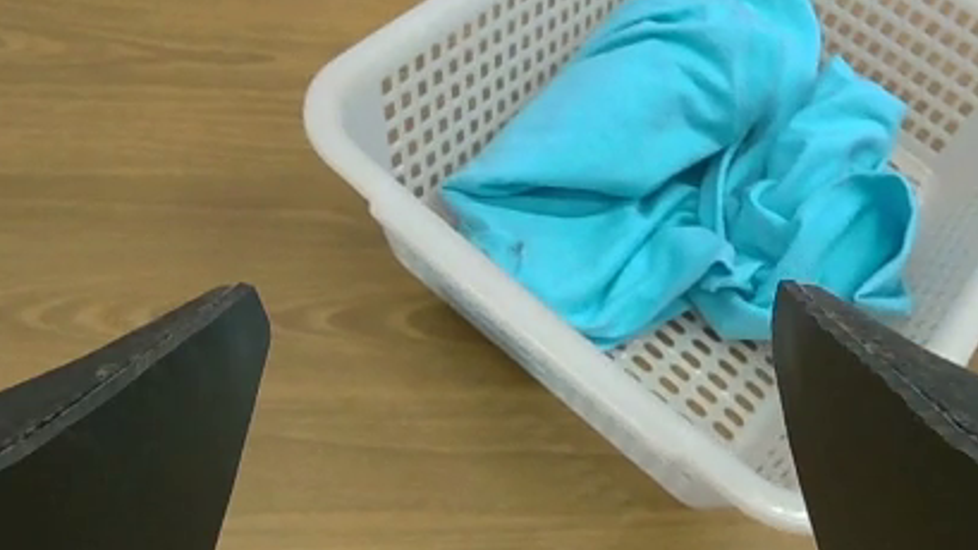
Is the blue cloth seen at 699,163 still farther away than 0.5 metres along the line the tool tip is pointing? Nope.
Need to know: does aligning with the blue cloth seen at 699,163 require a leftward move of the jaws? Nope.
